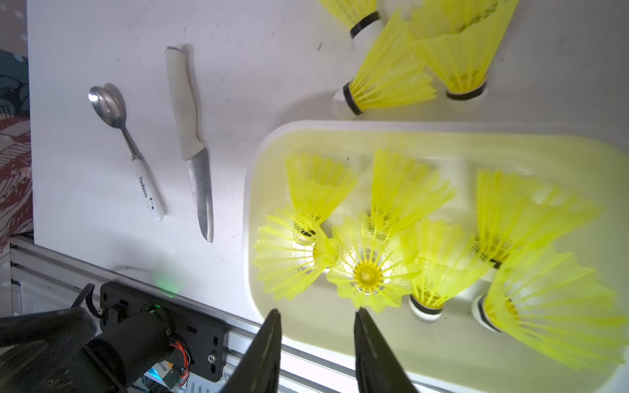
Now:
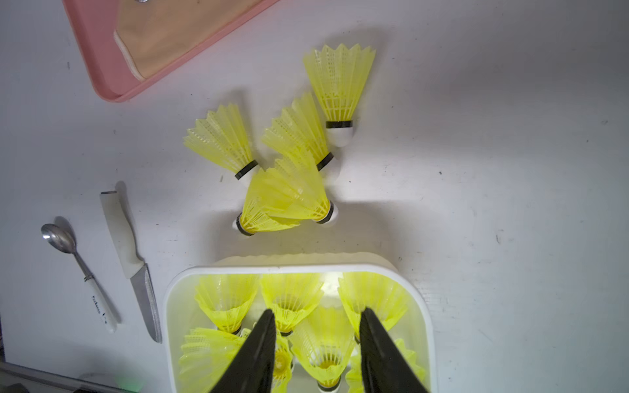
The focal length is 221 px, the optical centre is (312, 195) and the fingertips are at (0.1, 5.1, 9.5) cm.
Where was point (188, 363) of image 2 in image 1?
[264, 249]
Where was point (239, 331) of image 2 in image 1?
[323, 226]
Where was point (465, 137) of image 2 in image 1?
out of view
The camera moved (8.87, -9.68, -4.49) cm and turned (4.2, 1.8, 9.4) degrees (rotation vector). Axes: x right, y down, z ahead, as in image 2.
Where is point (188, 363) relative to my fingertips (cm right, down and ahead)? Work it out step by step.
Same point in image 1: (264, 249)
Lens distortion: small, but non-square pixels can throw off triangulation
Estimated depth ≈ 22.1 cm
Right of the camera ≈ -12.5 cm
Down from the camera ≈ 15.7 cm
Offset = (right, down, depth) - fingertips = (-12.5, 15.7, 22.1) - (0.1, 5.1, 9.5) = (-12.6, 10.6, 12.6) cm
Between the fingers? no
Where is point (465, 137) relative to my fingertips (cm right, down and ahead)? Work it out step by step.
Same point in image 1: out of view, so can't triangulate
Estimated depth ≈ 20.7 cm
Right of the camera ≈ 14.4 cm
Down from the camera ≈ -5.1 cm
Offset = (right, down, depth) - fingertips = (14.4, -5.1, 20.7) - (0.1, 5.1, 9.5) = (14.3, -10.2, 11.2) cm
Between the fingers? no
